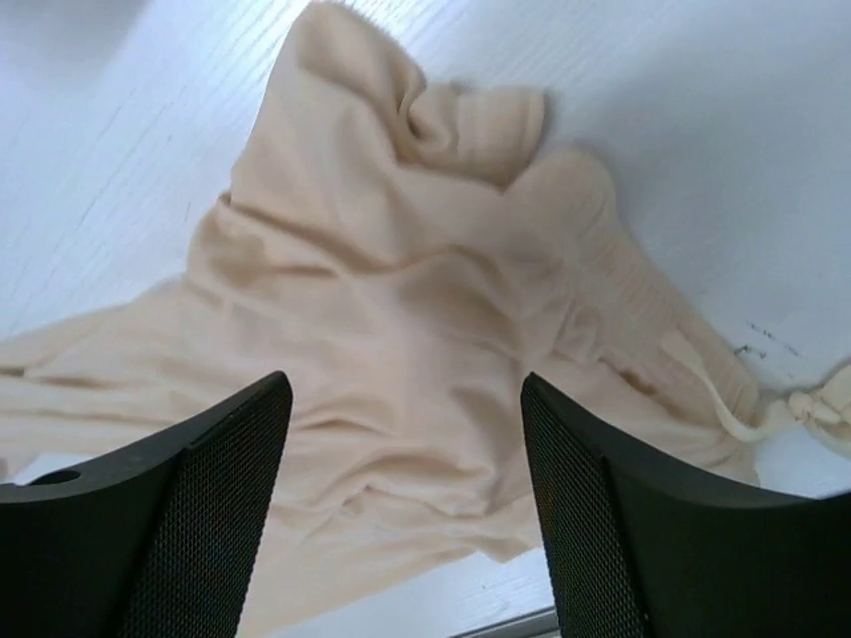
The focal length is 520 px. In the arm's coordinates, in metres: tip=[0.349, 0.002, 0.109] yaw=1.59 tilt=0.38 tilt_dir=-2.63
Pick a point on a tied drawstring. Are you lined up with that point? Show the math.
Tied drawstring: at (822, 411)
Going straight down, the gripper lands at: (454, 248)
Error right in the picture ≈ 0.180 m
Error up in the picture ≈ -0.070 m
Picture right, in the arm's axes = (cos(yaw), sin(yaw)) = (cos(1.59), sin(1.59)) = (-0.019, 1.000)
Picture up, in the arm's axes = (-sin(yaw), cos(yaw)) = (-1.000, -0.019)
Move = error right × picture right + error up × picture up = 0.180 × (-0.019, 1.000) + (-0.070) × (-1.000, -0.019) = (0.067, 0.181) m
New position = tip + move = (0.349, 0.002) + (0.067, 0.181) = (0.416, 0.183) m
Distance to move = √(0.067² + 0.181²) = 0.193 m
Lined up (within 0.02 m)? 0.193 ≥ 0.02, so no
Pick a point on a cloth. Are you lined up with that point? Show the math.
Cloth: at (388, 255)
Going straight down, the gripper lands at: (454, 248)
Error right in the picture ≈ -0.031 m
Error up in the picture ≈ -0.007 m
Picture right, in the arm's axes = (cos(yaw), sin(yaw)) = (cos(1.59), sin(1.59)) = (-0.019, 1.000)
Picture up, in the arm's axes = (-sin(yaw), cos(yaw)) = (-1.000, -0.019)
Move = error right × picture right + error up × picture up = -0.031 × (-0.019, 1.000) + (-0.007) × (-1.000, -0.019) = (0.008, -0.031) m
New position = tip + move = (0.349, 0.002) + (0.008, -0.031) = (0.357, -0.029) m
Distance to move = √(0.008² + (-0.031)²) = 0.032 m
Lined up (within 0.02 m)? 0.032 ≥ 0.02, so no
